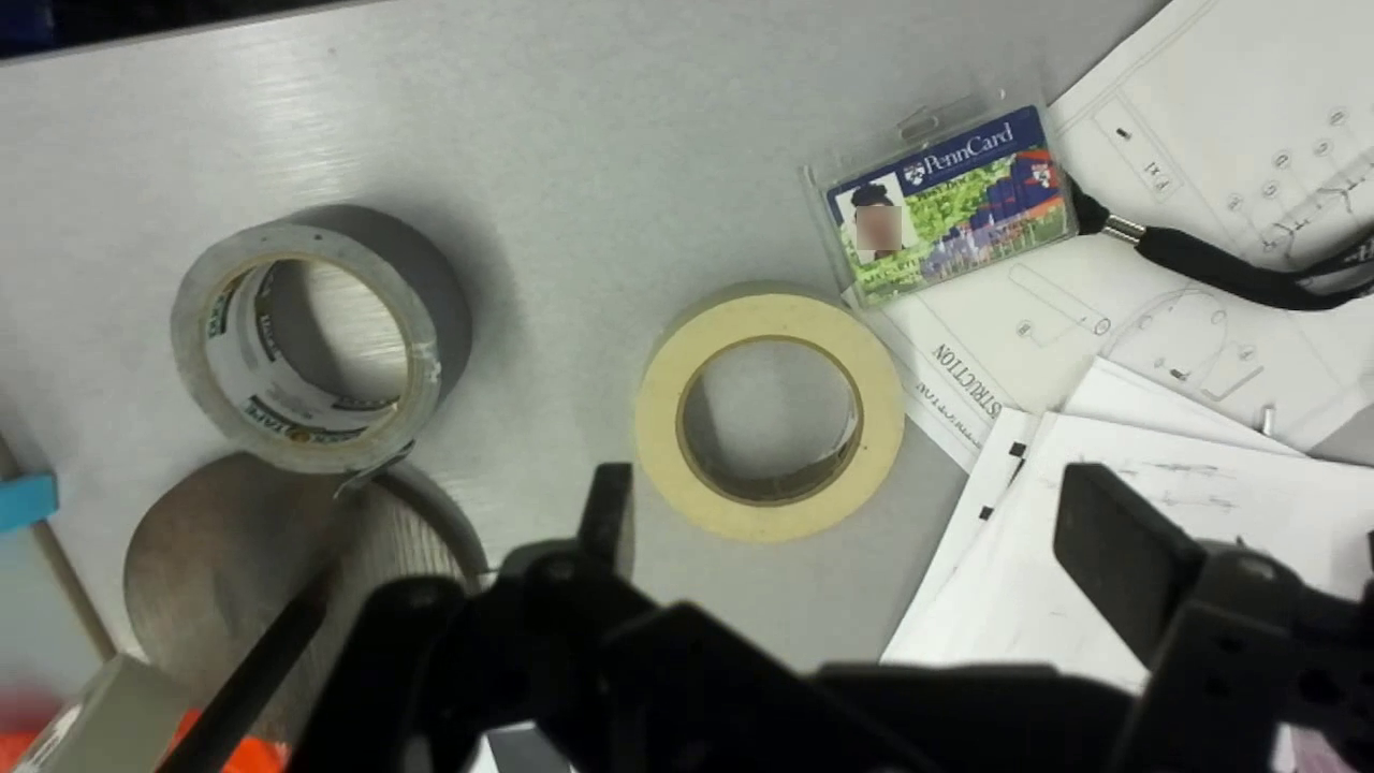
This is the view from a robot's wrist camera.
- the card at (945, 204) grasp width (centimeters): 5.6
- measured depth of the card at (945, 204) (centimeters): 32.1
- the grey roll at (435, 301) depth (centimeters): 31.1
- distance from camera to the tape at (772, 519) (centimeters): 36.4
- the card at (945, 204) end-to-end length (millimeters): 90
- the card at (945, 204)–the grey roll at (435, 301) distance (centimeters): 20.9
